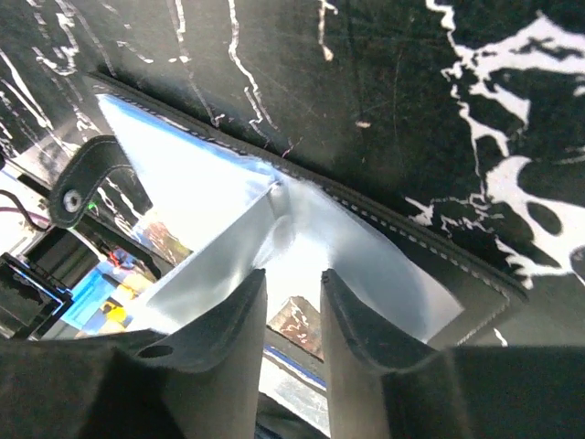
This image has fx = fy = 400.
What is the depth value of the point at (491,91), in inches? No need to be exact. Don't use digits.
=> Three inches.
quick q: the point at (244,61) under 9 inches from the cam? Reply YES or NO.
=> YES.
What is the distance between the camera and the point at (196,191), in inches? No need to be exact. Don't use digits.
=> Six inches.
How far does the point at (327,43) lie from the point of view of this shot, in inches? No need to be exact. Don't use digits.
=> Three inches.
Of the point at (532,85) and the point at (233,316), which is a longer way from the camera?
=> The point at (233,316).
What's the z-distance of the point at (101,80) from the camera, in inches? No need to be exact. Don't use digits.
=> Six inches.
So how far is the point at (244,61) from the point at (491,91), in inches? No need to be exact. Don't use digits.
=> Two inches.
